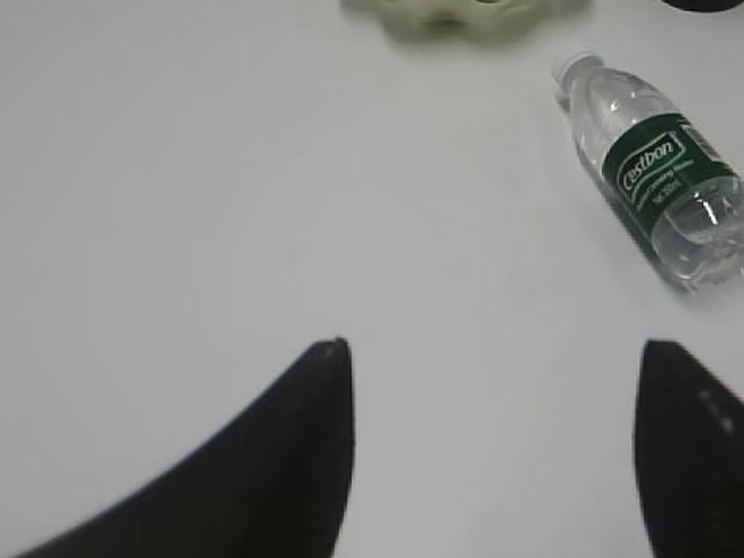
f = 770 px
The remaining forward travel before the fingers are even with the bottle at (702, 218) is 26.3 cm.
The TCP must translate sideways to align with the bottle, by 11.2 cm to the right.
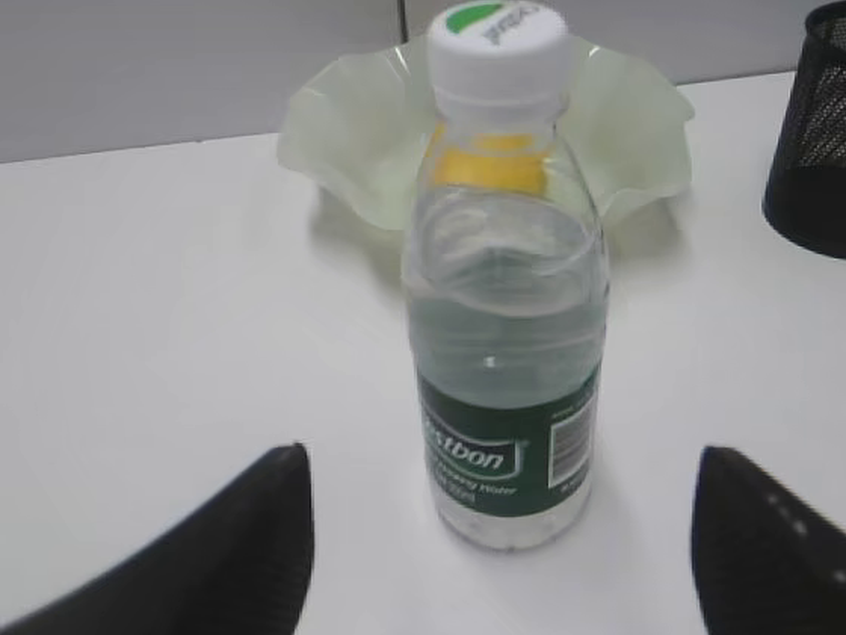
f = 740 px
The remaining forward travel before the fingers are even with the bottle is 7.3 cm.
